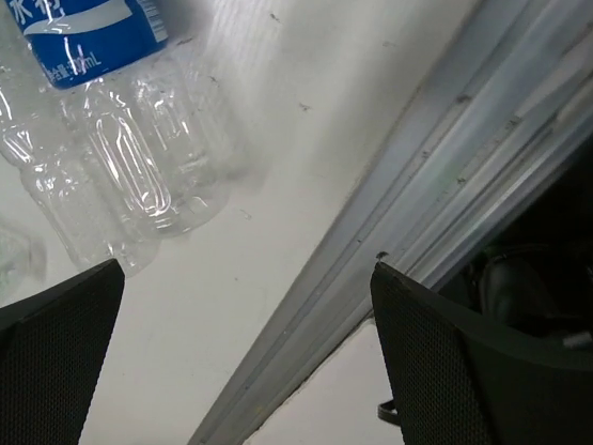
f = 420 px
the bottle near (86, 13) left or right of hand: left
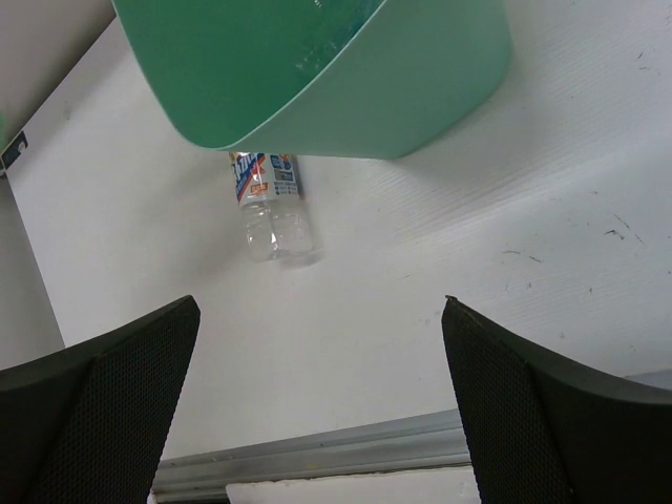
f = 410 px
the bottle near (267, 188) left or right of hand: left
